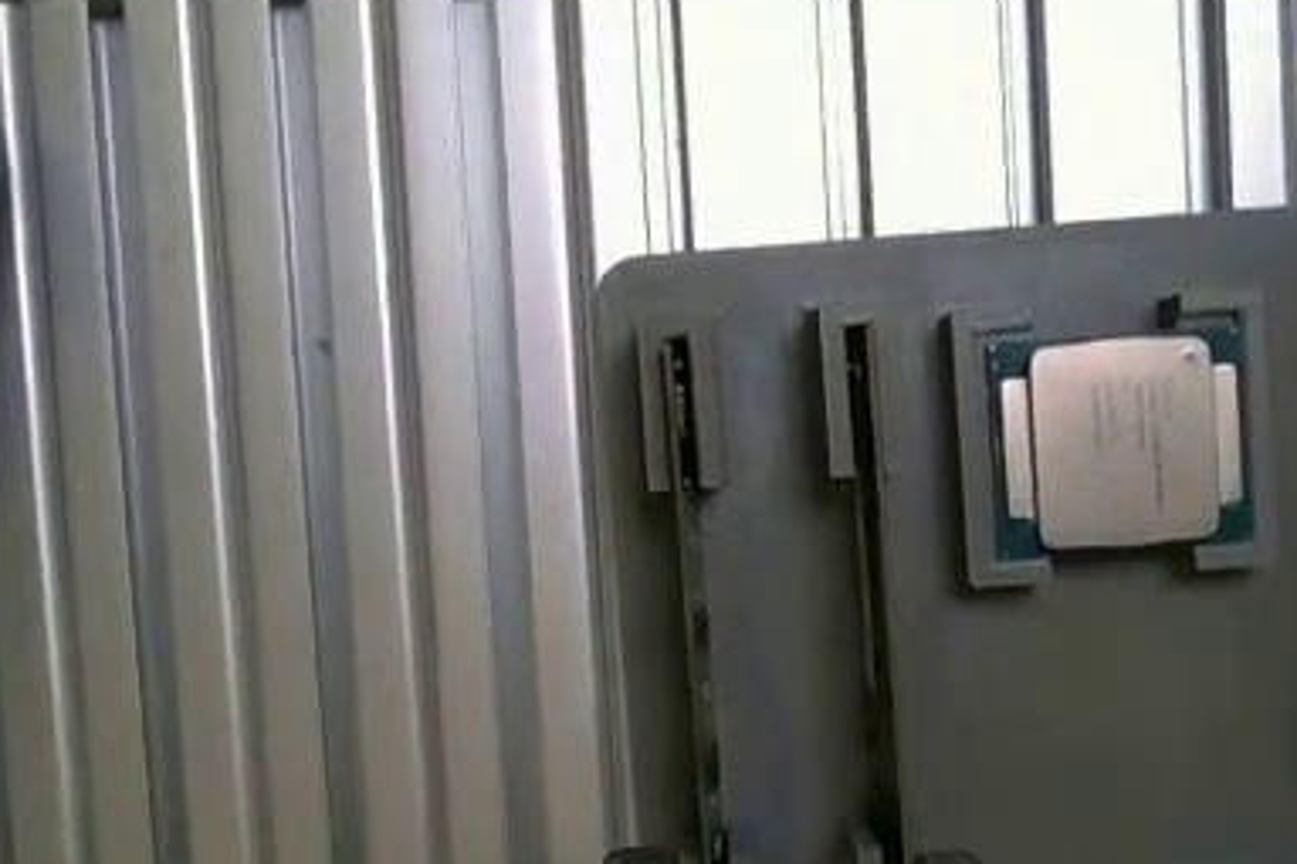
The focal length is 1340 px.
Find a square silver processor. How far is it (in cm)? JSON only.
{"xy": [1132, 472], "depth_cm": 27.4}
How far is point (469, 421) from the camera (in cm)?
29.7
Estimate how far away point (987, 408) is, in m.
0.28
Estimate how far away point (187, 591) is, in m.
0.30
